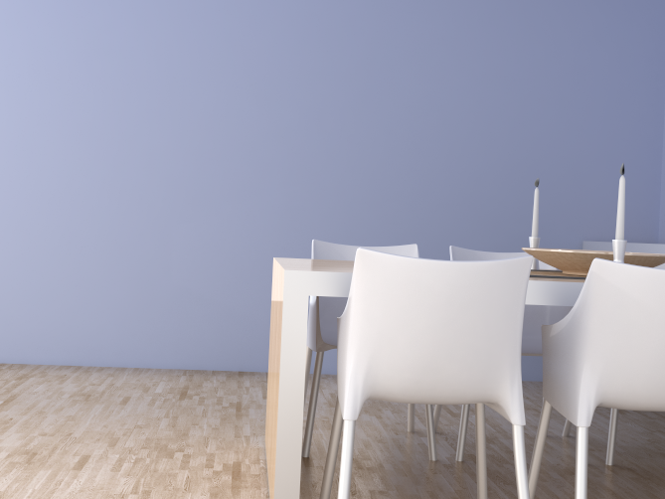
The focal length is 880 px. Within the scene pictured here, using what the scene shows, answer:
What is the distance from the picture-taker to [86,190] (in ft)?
16.3

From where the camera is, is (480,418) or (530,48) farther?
(530,48)

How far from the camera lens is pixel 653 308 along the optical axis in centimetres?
219

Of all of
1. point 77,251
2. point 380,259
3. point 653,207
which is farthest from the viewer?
point 653,207

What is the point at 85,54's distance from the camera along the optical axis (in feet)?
16.2

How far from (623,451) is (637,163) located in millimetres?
2248

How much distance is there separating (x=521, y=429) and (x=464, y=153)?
313 cm

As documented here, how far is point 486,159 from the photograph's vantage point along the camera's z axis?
5.18 meters

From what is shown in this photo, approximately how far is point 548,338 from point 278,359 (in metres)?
0.76

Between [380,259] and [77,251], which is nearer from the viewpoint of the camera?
[380,259]

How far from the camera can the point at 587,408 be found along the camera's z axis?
2248 mm

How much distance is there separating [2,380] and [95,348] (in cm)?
65

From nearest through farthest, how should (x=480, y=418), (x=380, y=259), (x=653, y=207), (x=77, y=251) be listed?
(x=380, y=259) < (x=480, y=418) < (x=77, y=251) < (x=653, y=207)

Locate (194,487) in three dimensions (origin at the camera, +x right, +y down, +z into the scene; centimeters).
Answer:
(-44, 75, 279)

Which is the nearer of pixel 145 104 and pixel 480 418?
pixel 480 418

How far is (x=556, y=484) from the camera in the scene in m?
3.04

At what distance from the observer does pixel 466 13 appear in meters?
5.15

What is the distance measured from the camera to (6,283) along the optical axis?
194 inches

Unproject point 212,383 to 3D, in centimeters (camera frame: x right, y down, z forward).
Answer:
(-63, 70, 465)

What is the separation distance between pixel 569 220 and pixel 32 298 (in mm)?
3139

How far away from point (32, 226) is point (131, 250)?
57cm

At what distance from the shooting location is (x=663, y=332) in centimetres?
220

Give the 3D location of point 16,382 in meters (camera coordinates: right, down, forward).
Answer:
(-1.59, 0.67, 4.40)
